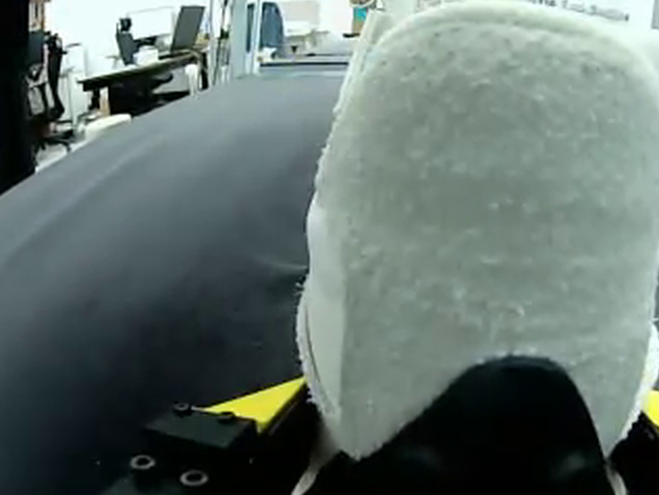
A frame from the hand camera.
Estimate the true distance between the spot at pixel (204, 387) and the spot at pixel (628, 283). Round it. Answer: 5 in
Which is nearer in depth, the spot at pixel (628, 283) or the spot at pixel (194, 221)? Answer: the spot at pixel (628, 283)
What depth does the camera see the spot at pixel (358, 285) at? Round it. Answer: 3 in
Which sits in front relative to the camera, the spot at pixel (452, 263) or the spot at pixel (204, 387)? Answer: the spot at pixel (452, 263)
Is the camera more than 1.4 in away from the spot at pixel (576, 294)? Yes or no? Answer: yes
